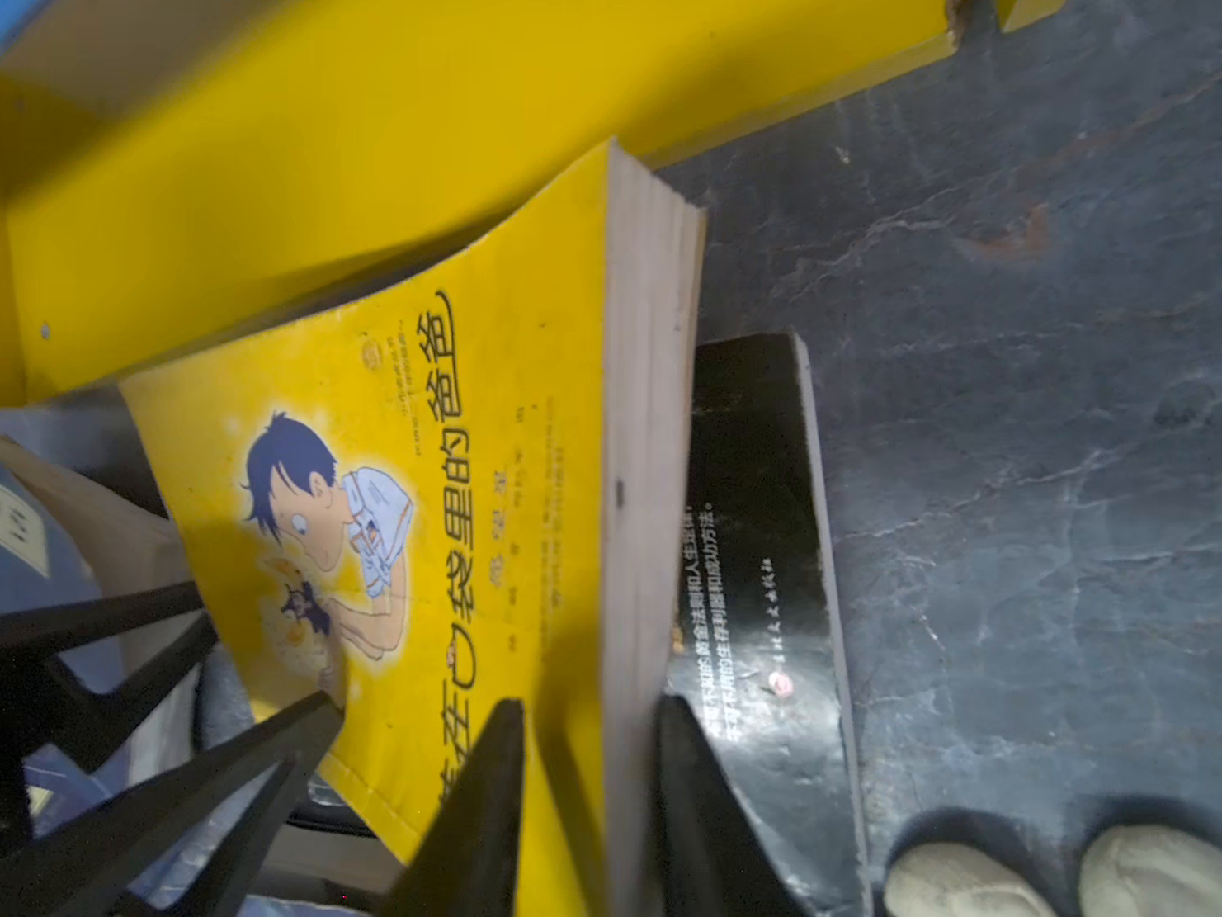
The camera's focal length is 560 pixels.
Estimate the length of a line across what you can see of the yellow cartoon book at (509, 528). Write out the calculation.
Real size ≈ 11.8 cm
Opposite edges: (394, 284), (651, 829)
Size in the image = √((651 − 394)² + (829 − 284)²) = 603 px
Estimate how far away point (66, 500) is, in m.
0.262
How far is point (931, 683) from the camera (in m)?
0.152
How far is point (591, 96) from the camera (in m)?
0.172
